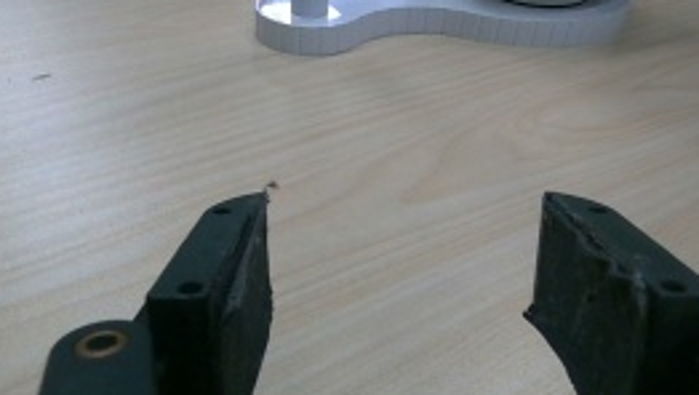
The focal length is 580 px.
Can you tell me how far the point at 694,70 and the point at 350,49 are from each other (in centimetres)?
18.8

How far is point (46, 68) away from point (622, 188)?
0.258 meters

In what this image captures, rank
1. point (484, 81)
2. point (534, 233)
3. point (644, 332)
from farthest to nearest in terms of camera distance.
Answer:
point (484, 81) → point (534, 233) → point (644, 332)

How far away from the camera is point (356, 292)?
173mm

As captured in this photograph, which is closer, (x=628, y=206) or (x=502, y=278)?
(x=502, y=278)

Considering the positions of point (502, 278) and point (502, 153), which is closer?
point (502, 278)

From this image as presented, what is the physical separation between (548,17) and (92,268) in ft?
0.872

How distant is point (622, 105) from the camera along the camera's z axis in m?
0.275

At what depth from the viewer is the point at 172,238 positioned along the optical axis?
0.609ft

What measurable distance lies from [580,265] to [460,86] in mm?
204

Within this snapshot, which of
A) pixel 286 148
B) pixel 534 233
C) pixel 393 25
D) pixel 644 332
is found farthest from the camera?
pixel 393 25

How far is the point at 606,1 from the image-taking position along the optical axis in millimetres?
347

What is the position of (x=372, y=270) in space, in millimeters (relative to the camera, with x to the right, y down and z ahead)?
(7, 23, 180)

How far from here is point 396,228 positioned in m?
0.196

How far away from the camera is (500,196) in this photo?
21.4cm

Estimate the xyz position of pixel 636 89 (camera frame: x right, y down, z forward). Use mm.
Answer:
(145, -55, 290)

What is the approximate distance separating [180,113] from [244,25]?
0.318ft

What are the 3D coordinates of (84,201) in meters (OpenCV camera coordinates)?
(-0.090, 0.001, 0.197)

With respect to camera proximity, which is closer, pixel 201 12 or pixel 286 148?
pixel 286 148

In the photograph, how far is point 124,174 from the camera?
0.689 feet

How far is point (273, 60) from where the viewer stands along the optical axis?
0.948ft

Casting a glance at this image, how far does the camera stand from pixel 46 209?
0.192 m
